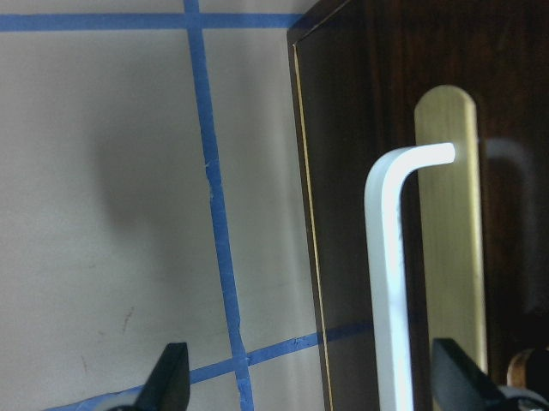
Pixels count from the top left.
(1) gap between jaw tips and the drawer @ 352,128 (cm)?
Solution: Around 11.8 centimetres.
(2) Give me the depth of the bent metal handle @ 387,300. In cm, please.
Solution: Around 14.4 centimetres.
(3) left/right + up/down from the gripper's centerline to the bent metal handle @ 387,300
In cm, please.
Solution: 2.8 centimetres to the right, 2.6 centimetres up.
